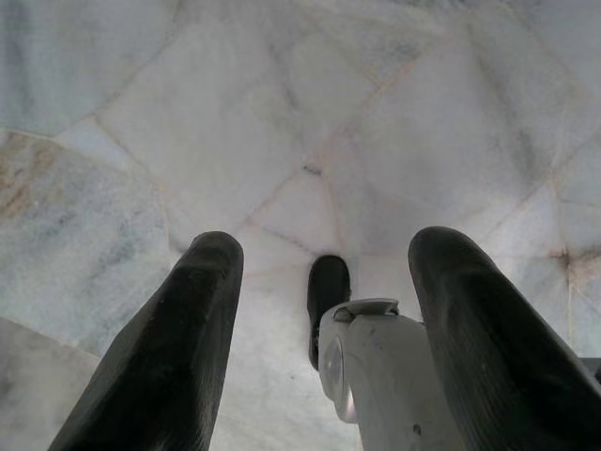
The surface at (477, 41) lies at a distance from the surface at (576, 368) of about 73.1cm.
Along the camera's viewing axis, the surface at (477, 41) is 65.1cm out.
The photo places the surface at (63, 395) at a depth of 66.3cm.
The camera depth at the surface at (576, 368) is 6.0cm.
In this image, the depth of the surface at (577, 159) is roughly 65.3cm.
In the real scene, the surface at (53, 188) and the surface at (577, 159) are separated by 91.1cm, point to point.
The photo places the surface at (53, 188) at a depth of 65.7cm.
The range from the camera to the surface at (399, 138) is 65.1cm.
